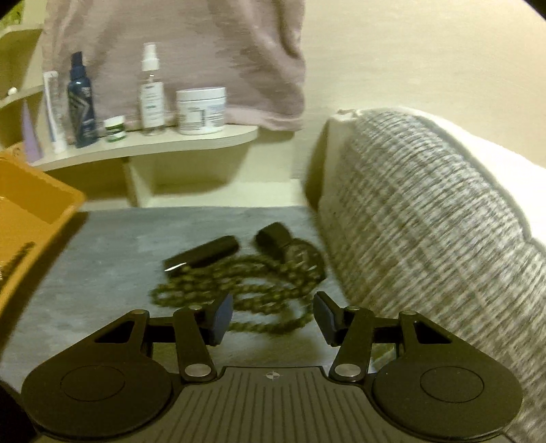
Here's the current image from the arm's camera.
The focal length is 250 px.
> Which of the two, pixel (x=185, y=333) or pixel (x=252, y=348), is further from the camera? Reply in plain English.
Of the two, pixel (x=185, y=333) and pixel (x=252, y=348), the farther is pixel (x=252, y=348).
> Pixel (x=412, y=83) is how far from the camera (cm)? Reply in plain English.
Looking through the camera, pixel (x=412, y=83) is about 34.4 cm away.
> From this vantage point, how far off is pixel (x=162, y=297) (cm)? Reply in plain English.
Looking through the camera, pixel (x=162, y=297) is about 20.7 cm away.
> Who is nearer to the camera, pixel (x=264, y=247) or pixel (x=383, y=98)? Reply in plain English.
For pixel (x=264, y=247) versus pixel (x=383, y=98), closer to the camera is pixel (x=264, y=247).
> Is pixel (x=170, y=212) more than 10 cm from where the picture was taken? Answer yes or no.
yes
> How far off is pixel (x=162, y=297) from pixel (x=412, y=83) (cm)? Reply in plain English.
The straight-line distance between pixel (x=412, y=83) and pixel (x=162, y=297) is 49.5 cm.
